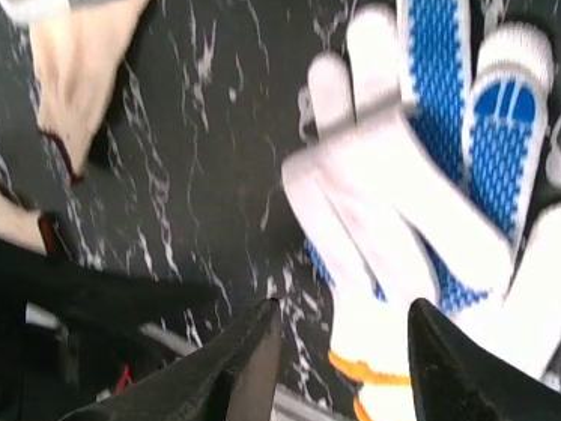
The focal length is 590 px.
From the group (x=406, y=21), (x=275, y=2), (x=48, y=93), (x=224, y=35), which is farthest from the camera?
(x=48, y=93)

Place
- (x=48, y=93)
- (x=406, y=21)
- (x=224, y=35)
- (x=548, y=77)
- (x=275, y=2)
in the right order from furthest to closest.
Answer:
(x=48, y=93) > (x=224, y=35) > (x=275, y=2) > (x=406, y=21) > (x=548, y=77)

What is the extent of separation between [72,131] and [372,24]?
0.945 ft

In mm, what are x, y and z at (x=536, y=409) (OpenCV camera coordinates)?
(34, 26, 73)

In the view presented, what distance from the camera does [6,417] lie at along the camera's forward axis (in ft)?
0.901

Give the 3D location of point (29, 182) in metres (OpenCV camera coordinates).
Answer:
(-0.236, -0.026, 0.591)

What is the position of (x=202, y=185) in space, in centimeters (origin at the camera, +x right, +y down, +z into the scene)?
(-4.9, -1.5, 38.7)

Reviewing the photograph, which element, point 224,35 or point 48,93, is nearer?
point 224,35

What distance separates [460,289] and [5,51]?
1.484ft

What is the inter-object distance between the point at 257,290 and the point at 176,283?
3.24 inches

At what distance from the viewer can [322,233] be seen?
27.5 cm

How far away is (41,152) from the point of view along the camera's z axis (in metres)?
0.548

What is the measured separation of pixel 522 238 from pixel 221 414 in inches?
7.31

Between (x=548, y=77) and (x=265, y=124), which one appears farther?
(x=265, y=124)

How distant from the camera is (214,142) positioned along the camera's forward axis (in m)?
0.363

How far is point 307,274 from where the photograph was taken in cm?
34.0

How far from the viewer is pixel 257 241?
0.364 m

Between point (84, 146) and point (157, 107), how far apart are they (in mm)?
90

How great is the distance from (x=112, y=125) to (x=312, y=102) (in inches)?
7.87

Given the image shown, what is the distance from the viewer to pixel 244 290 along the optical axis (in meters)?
0.392

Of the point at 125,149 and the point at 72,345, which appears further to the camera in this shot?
the point at 125,149

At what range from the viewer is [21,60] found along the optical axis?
512 millimetres

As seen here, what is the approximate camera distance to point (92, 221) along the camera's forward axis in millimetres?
522
